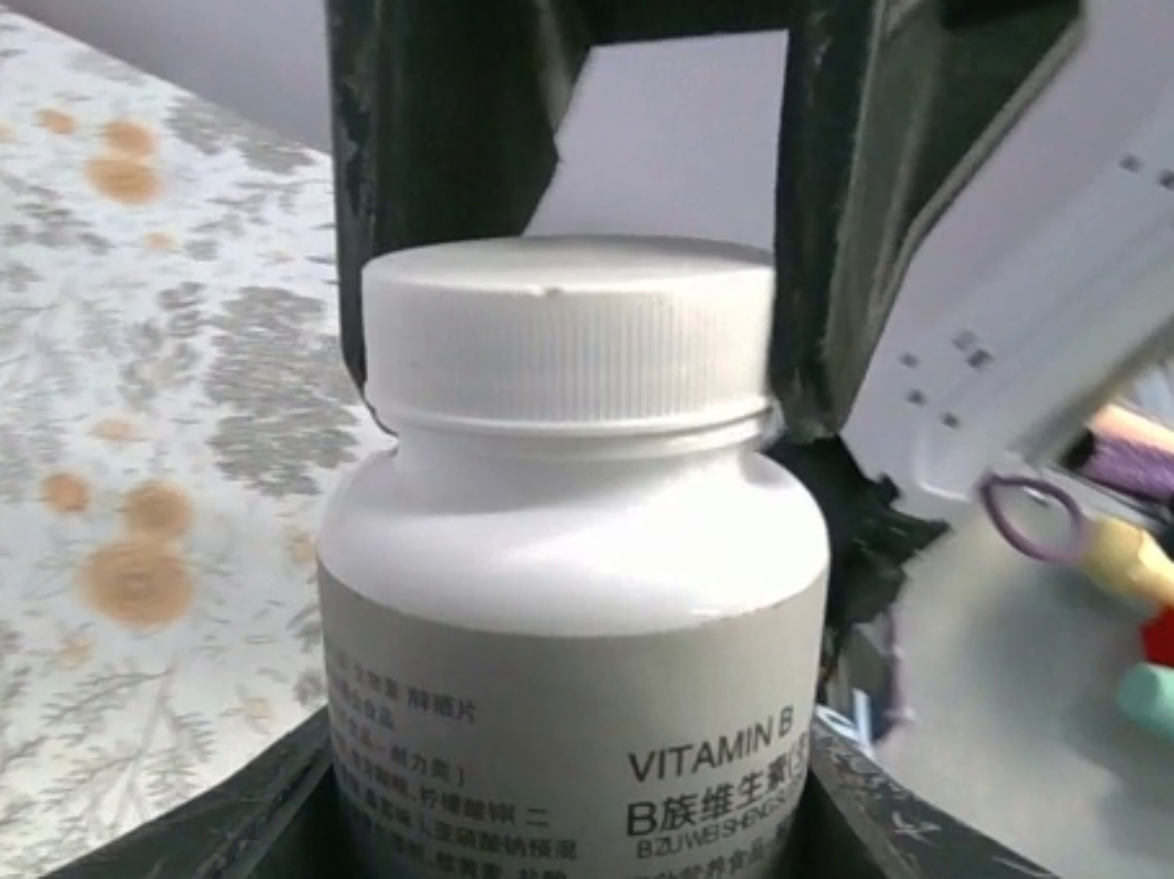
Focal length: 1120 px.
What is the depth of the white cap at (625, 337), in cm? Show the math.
True size: about 3.4 cm
Edge pixels: (365, 337), (766, 337)
Apparent size = 766 - 365 = 401 px
Depth = focal length * true size / apparent size = 1120 * 3.4 / 401 = 9.5 cm
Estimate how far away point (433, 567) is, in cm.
9.3
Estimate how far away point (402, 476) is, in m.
0.10
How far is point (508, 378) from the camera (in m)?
0.09
